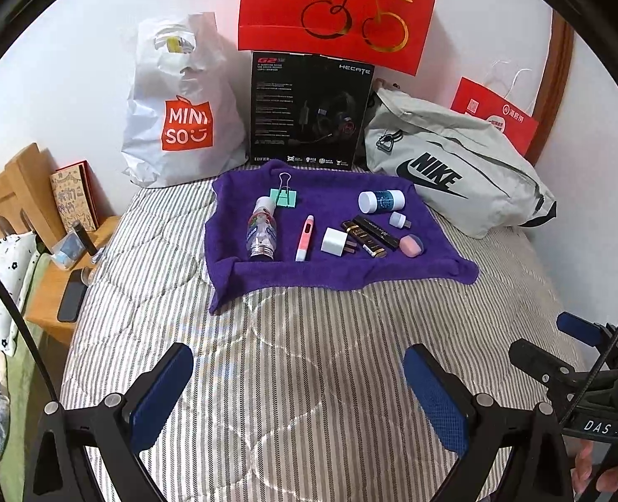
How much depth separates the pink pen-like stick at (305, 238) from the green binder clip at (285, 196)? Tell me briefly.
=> Approximately 58mm.
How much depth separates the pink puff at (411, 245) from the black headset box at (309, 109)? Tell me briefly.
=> Approximately 58mm.
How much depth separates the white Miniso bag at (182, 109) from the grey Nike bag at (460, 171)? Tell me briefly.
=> Approximately 73mm.
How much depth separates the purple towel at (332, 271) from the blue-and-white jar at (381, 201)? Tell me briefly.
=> Approximately 106mm.
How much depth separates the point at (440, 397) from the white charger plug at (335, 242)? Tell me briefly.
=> Approximately 258mm.
